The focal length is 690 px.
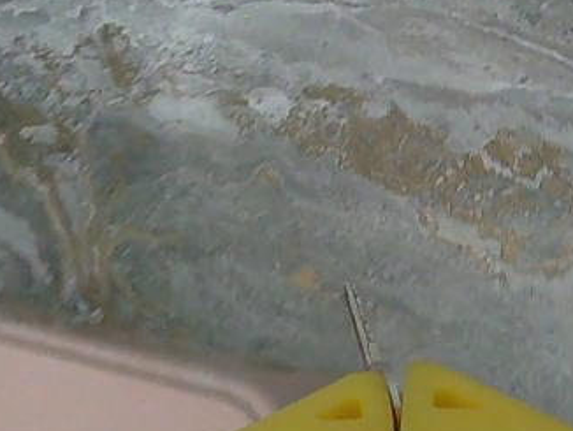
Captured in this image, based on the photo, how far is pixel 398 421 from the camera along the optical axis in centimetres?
7.8

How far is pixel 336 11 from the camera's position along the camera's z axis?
25.1 cm

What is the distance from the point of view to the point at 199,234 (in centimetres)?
25.1

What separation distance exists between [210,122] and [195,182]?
2.3cm

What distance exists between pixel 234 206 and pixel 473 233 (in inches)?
3.32

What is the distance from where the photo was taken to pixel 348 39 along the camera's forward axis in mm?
248

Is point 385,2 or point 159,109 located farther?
point 159,109

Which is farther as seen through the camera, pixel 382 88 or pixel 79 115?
pixel 79 115

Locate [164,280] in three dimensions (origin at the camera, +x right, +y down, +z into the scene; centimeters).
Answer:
(-4.2, 2.2, 25.2)

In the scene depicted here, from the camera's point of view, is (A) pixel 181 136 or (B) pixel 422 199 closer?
(B) pixel 422 199

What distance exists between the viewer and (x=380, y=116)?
0.782 ft

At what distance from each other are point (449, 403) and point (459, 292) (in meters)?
0.141

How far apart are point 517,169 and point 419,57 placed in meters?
0.054

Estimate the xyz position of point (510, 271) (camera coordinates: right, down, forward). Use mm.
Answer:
(72, 18, 215)

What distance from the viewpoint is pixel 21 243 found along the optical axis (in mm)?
273

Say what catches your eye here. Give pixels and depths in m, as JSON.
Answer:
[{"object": "key", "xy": [359, 326], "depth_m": 0.223}]

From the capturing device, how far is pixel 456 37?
23.5 centimetres

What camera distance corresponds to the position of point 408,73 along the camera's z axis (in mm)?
238
